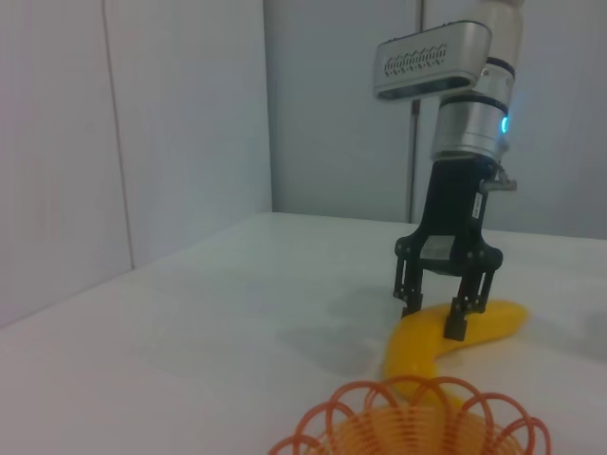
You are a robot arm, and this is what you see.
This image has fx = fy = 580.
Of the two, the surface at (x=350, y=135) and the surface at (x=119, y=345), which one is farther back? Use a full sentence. Depth comparison of the surface at (x=350, y=135) and the surface at (x=119, y=345): the farther is the surface at (x=350, y=135).
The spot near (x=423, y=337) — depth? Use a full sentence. The distance from the camera to the spot near (x=423, y=337) is 0.485 m.
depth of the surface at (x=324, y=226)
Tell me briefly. The surface at (x=324, y=226) is at a depth of 0.986 m.
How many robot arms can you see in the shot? There is one robot arm in view.
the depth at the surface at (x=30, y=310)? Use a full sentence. The range from the camera to the surface at (x=30, y=310) is 0.605 m.
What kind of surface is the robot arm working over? It's working over a plain, smooth white tabletop.
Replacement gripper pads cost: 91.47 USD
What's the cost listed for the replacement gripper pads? 91.47 USD
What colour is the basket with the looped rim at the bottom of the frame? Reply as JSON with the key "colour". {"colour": "orange"}
